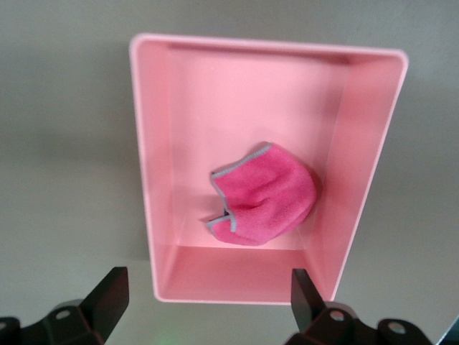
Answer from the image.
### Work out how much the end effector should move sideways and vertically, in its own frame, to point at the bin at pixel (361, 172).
right by 160 mm, up by 43 mm

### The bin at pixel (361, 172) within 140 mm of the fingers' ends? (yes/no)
no

